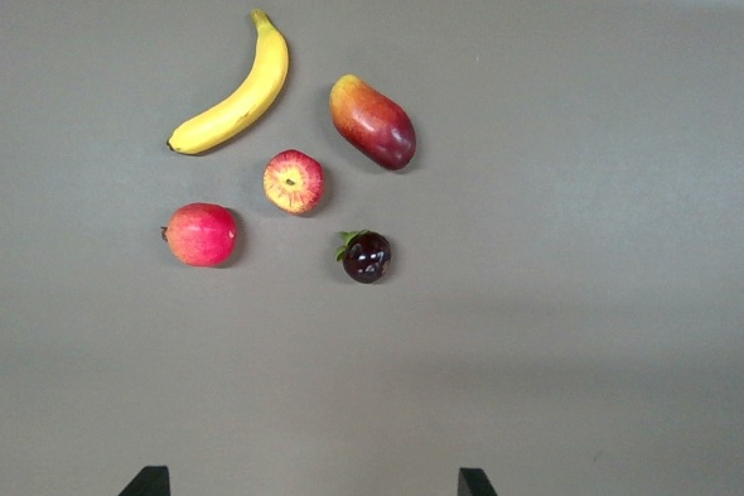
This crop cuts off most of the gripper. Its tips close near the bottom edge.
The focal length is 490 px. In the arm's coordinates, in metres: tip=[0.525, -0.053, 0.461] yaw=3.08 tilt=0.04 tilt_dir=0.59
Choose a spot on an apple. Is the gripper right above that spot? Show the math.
Apple: at (294, 176)
Spot straight below the gripper: (349, 315)
Offset right in the picture ≈ -0.056 m
Offset up in the picture ≈ 0.166 m
Picture right, in the arm's axes = (cos(yaw), sin(yaw)) = (cos(3.08), sin(3.08)) = (-0.998, 0.062)
Picture up, in the arm's axes = (-sin(yaw), cos(yaw)) = (-0.062, -0.998)
Move = offset right · picture right + offset up · picture up = -0.056 · (-0.998, 0.062) + 0.166 · (-0.062, -0.998) = (0.046, -0.169) m
Target = tip + move = (0.525, -0.053) + (0.046, -0.169) = (0.571, -0.222) m
Distance to move = √(0.046² + (-0.169)²) = 0.175 m
Lined up (within 0.02 m)? 0.175 ≥ 0.02, so no
